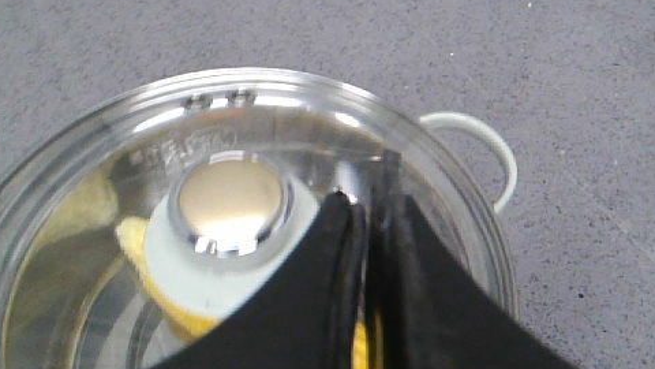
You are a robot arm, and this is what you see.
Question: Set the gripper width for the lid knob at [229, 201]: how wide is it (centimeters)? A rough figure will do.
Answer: 4 centimeters

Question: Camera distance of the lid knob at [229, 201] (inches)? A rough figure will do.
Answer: 10 inches

